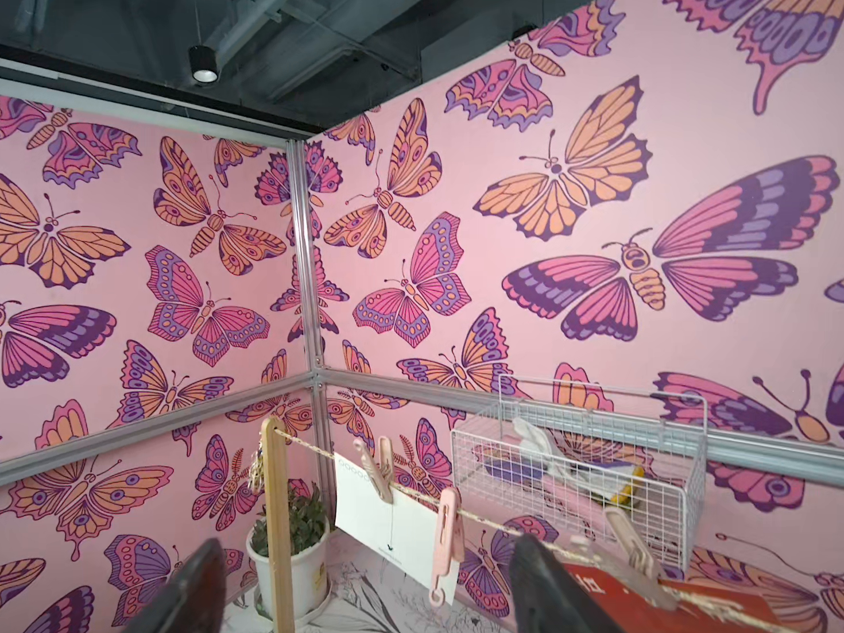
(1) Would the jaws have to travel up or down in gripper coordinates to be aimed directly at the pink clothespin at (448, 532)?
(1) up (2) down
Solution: 2
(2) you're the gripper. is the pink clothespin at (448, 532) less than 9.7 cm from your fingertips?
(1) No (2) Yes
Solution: 1
